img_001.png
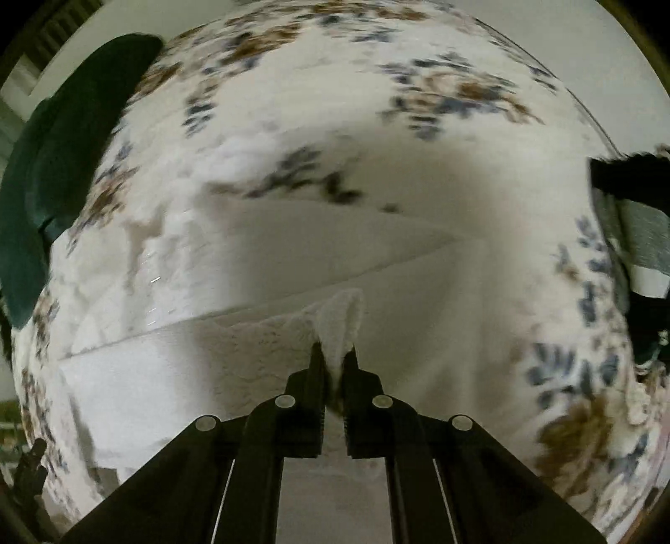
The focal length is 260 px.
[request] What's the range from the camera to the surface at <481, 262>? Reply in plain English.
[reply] In camera coordinates, the surface at <481, 262> has a depth of 203 mm.
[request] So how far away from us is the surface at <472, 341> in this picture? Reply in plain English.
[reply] The camera sees the surface at <472, 341> at a depth of 184 mm.
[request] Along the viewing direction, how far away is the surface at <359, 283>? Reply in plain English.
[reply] Measured from the camera, the surface at <359, 283> is 199 mm away.
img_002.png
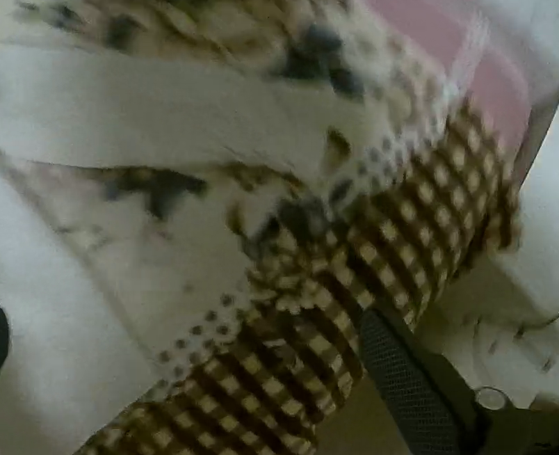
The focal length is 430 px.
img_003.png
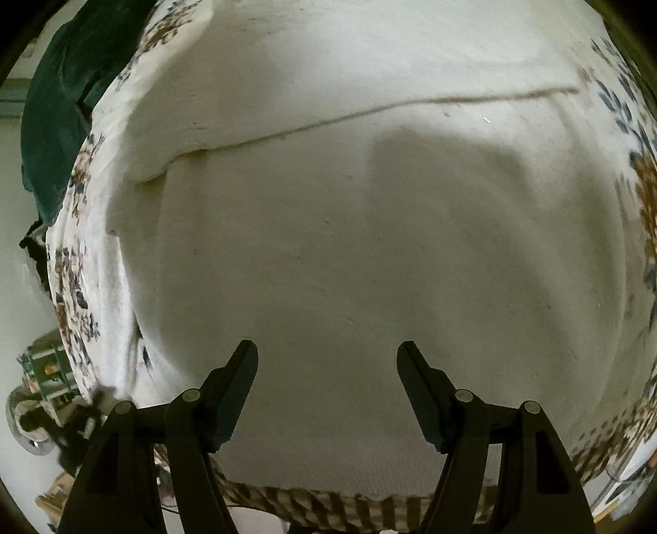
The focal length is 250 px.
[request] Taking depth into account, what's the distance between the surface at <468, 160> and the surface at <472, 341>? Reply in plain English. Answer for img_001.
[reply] Between the surface at <468, 160> and the surface at <472, 341>, the distance is 191 mm.
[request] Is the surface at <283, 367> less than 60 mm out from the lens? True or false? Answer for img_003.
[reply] False.
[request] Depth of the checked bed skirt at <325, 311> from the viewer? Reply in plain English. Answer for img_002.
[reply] Seen from the camera, the checked bed skirt at <325, 311> lies at a depth of 333 mm.
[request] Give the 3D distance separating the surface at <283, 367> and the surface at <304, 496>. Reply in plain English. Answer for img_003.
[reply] Between the surface at <283, 367> and the surface at <304, 496>, the distance is 106 mm.
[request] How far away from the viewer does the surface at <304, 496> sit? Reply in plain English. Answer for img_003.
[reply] The range from the camera to the surface at <304, 496> is 133 mm.
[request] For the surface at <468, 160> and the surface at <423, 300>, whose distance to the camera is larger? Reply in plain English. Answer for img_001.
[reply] As for the surface at <468, 160> and the surface at <423, 300>, the farther away is the surface at <468, 160>.
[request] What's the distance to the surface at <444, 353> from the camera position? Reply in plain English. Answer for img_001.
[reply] Measured from the camera, the surface at <444, 353> is 179 mm away.
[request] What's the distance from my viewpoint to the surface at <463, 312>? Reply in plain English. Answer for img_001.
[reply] Measured from the camera, the surface at <463, 312> is 189 mm away.
